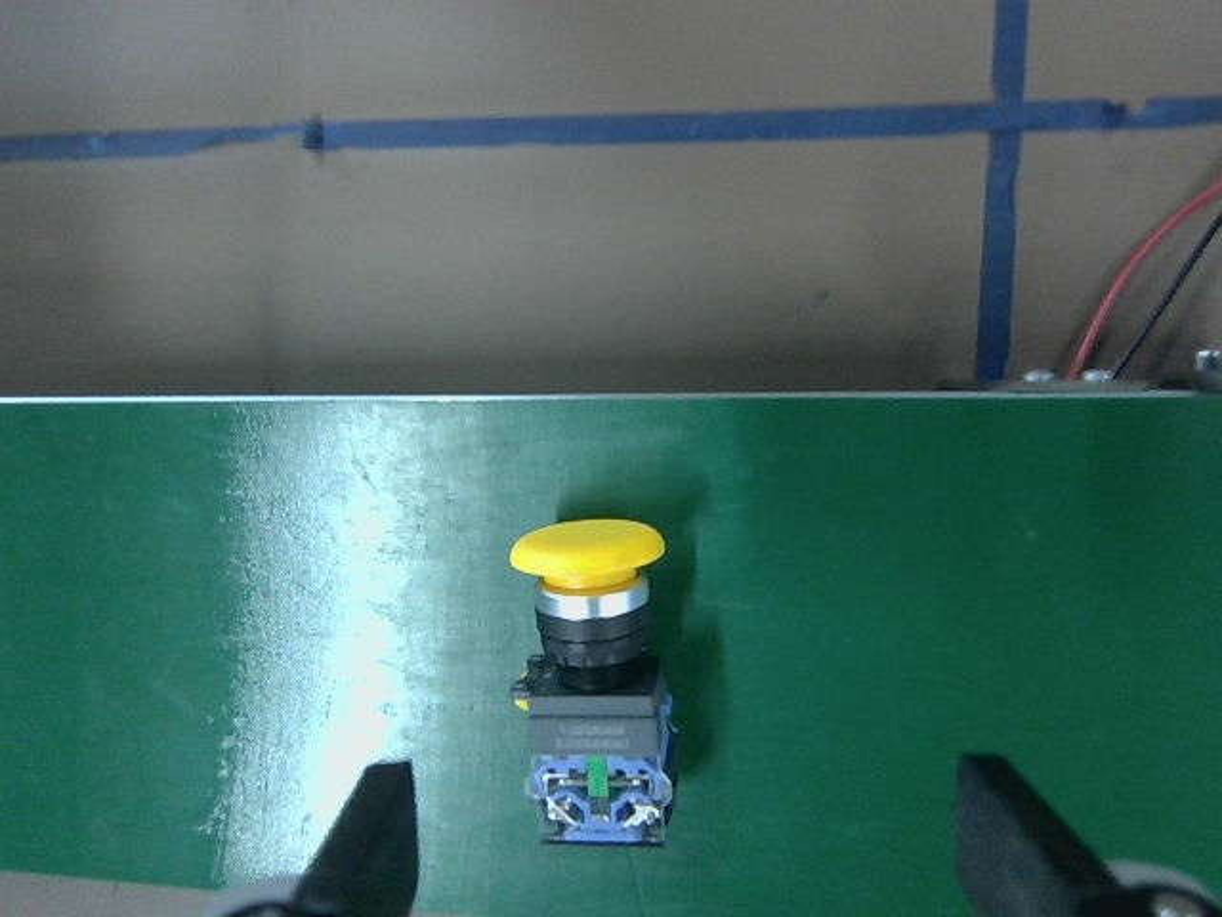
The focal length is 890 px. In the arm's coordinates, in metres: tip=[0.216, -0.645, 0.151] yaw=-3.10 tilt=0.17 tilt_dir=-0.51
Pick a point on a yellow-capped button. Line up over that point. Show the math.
Yellow-capped button: at (592, 553)
Spot straight below the gripper: (703, 660)
Error right in the image ≈ -0.026 m
Error up in the image ≈ 0.034 m
Image right, in the arm's axes = (cos(yaw), sin(yaw)) = (cos(-3.10), sin(-3.10)) = (-0.999, -0.042)
Image up, in the arm's axes = (-sin(yaw), cos(yaw)) = (0.042, -0.999)
Move = error right * image right + error up * image up = -0.026 * (-0.999, -0.042) + 0.034 * (0.042, -0.999) = (0.027, -0.033) m
New position = tip + move = (0.216, -0.645) + (0.027, -0.033) = (0.243, -0.678) m
Length of the move = sqrt(0.027^2 + (-0.033)^2) = 0.043 m
Already lined up (within 0.02 m)? 0.043 >= 0.02, so no
